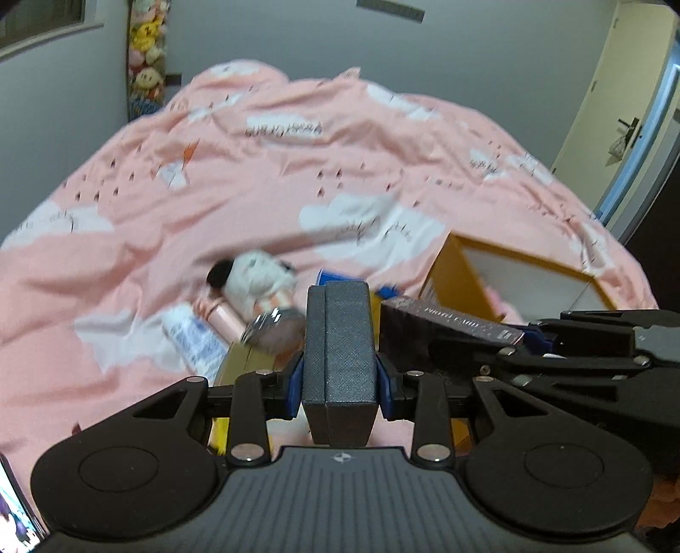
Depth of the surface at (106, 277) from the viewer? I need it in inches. 12.5 in.
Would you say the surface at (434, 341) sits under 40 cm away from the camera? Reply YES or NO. YES.
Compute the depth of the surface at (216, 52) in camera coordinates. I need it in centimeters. 153.1 cm.
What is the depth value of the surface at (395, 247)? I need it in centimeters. 50.8 cm.
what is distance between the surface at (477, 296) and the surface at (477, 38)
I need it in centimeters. 221.1 cm.
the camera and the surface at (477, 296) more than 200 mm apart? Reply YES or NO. YES.
